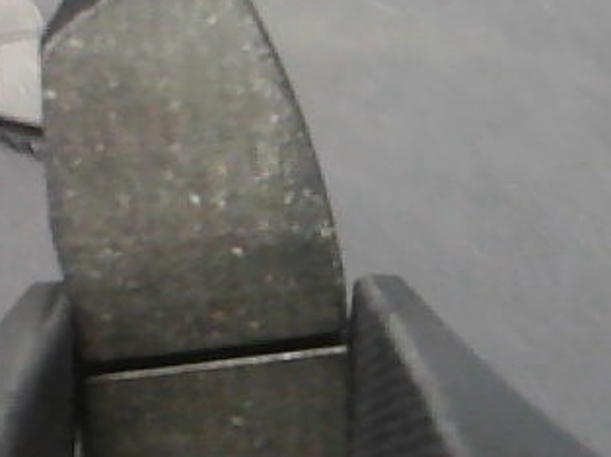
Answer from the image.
If I'm looking through this camera, how far away is point column 22, row 67? Tell me briefly.
Answer:
Depth: 42.5 centimetres.
Give the depth of point column 144, row 236 relative to the camera. Answer in a sentence.
Answer:
Point column 144, row 236 sits about 12.2 centimetres away.
I want to know how far point column 323, row 92 is from point column 413, row 0. Tell me briefly.
Answer:
Looks like 9.2 centimetres.
Point column 508, row 74 is how far from the camera? Tell me briefly.
Answer:
Estimated at 50.0 centimetres.
Could you estimate how far point column 413, row 0 is from the camera? Tell me briefly.
Answer:
About 52.2 centimetres from the camera.
Can you tell how far point column 323, row 92 is from the camera? Answer in a sentence.
Answer:
It's about 47.0 centimetres away.
